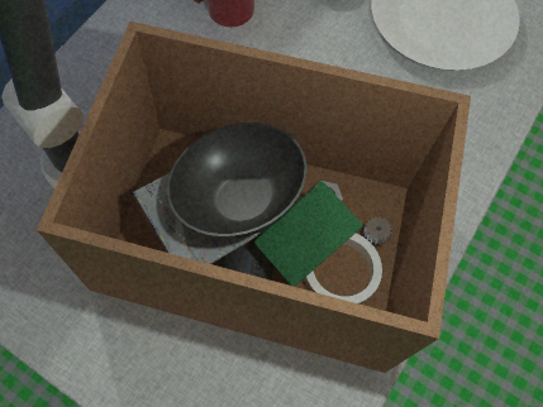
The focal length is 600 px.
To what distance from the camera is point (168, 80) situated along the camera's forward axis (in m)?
0.732

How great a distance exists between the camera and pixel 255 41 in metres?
0.927

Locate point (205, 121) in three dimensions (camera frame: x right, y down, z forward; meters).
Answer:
(-0.089, -0.110, 0.804)

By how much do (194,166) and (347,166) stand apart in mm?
221

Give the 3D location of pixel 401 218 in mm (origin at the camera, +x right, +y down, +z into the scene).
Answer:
(174, 19, 818)

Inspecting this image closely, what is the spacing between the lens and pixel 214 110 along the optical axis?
2.531 feet

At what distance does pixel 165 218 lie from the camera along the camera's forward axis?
700 millimetres

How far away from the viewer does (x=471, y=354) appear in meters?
1.375

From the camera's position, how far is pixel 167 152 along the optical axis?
2.759 ft

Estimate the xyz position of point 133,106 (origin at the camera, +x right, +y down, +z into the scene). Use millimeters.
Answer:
(-166, -117, 713)

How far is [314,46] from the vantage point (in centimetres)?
92.8

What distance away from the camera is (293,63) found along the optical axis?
64.7 centimetres

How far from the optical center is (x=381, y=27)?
3.017 ft
